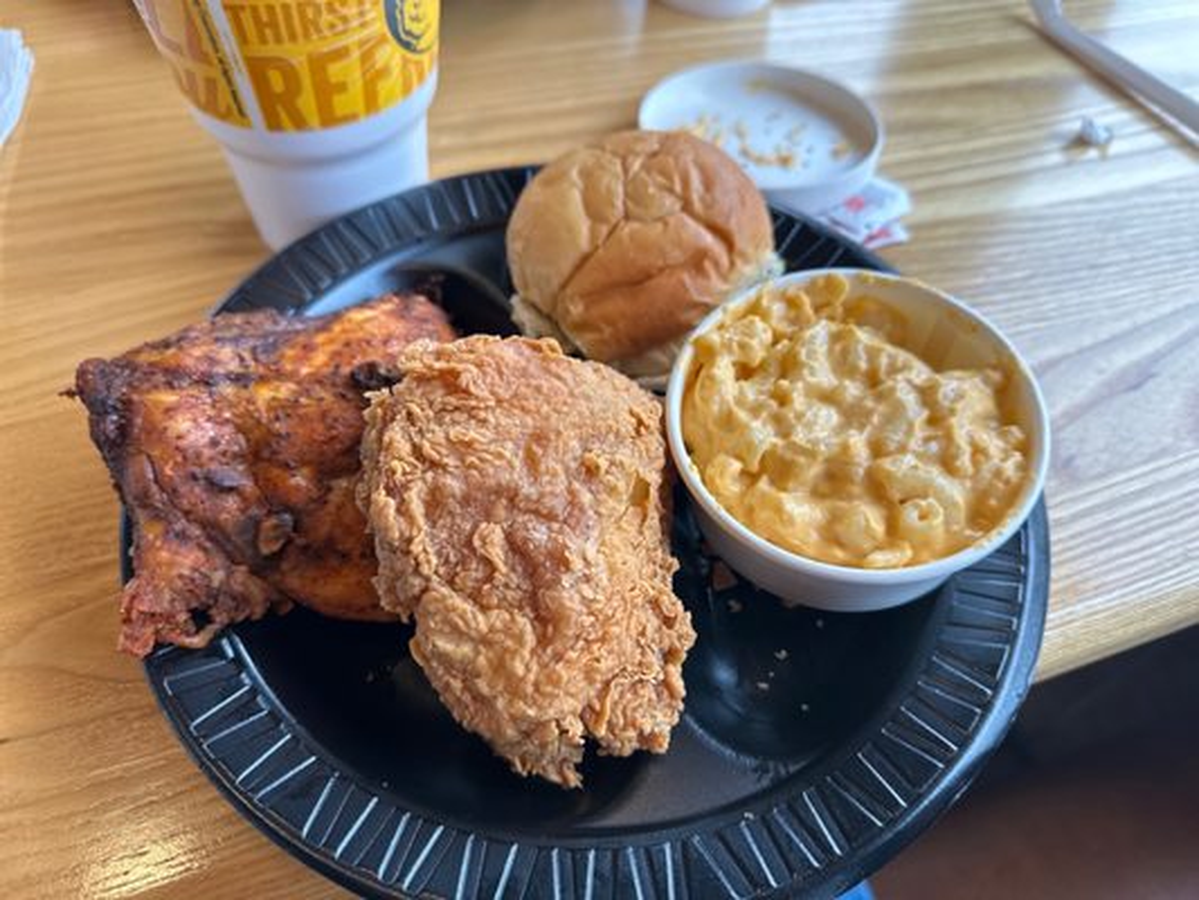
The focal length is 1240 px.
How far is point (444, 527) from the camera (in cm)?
29.2
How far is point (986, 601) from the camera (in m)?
0.332
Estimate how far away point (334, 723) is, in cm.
30.8
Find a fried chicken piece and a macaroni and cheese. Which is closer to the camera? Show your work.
Fried chicken piece: at (529, 545), depth ≈ 28.8 cm
Macaroni and cheese: at (849, 433), depth ≈ 32.7 cm
Depths: 28.8 < 32.7
Closer: fried chicken piece
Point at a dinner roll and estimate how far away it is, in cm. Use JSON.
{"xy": [635, 246], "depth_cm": 37.0}
